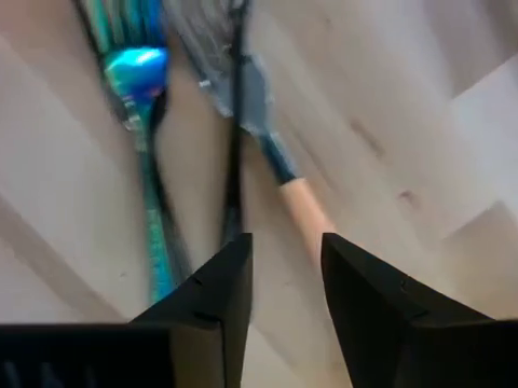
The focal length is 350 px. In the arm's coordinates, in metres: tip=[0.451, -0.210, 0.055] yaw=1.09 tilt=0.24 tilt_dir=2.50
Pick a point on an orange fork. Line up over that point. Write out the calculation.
Orange fork: pixel (289, 194)
Going straight down, the gripper lands at: (281, 219)
Gap right in the image ≈ 0.003 m
Gap up in the image ≈ 0.012 m
Image right, in the arm's axes = (cos(yaw), sin(yaw)) = (cos(1.09), sin(1.09)) = (0.462, 0.887)
Image up, in the arm's axes = (-sin(yaw), cos(yaw)) = (-0.887, 0.462)
Move = gap right * image right + gap up * image up = 0.003 * (0.462, 0.887) + 0.012 * (-0.887, 0.462) = (-0.009, 0.008) m
Goal = tip + move = (0.451, -0.210) + (-0.009, 0.008) = (0.442, -0.202) m
Distance to move = sqrt((-0.009)^2 + 0.008^2) = 0.012 m
Already lined up (within 0.02 m)? 0.012 < 0.02, so yes
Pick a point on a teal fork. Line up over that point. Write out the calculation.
Teal fork: pixel (144, 162)
Going straight down, the gripper lands at: (281, 219)
Gap right in the image ≈ -0.059 m
Gap up in the image ≈ 0.027 m
Image right, in the arm's axes = (cos(yaw), sin(yaw)) = (cos(1.09), sin(1.09)) = (0.462, 0.887)
Image up, in the arm's axes = (-sin(yaw), cos(yaw)) = (-0.887, 0.462)
Move = gap right * image right + gap up * image up = -0.059 * (0.462, 0.887) + 0.027 * (-0.887, 0.462) = (-0.051, -0.040) m
Goal = tip + move = (0.451, -0.210) + (-0.051, -0.040) = (0.400, -0.250) m
Distance to move = sqrt((-0.051)^2 + (-0.040)^2) = 0.065 m
Already lined up (within 0.02 m)? 0.065 >= 0.02, so no
